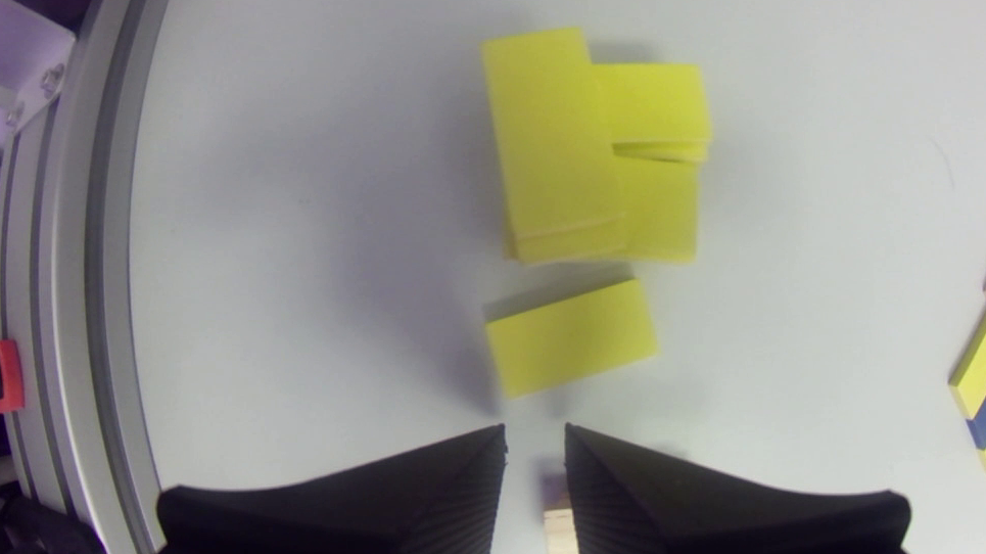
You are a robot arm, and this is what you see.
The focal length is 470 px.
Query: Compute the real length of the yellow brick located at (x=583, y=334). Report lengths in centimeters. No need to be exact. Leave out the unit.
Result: 4
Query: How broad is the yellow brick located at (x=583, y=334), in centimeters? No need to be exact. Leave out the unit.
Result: 2
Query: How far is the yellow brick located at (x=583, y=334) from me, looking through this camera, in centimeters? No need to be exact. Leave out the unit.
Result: 12
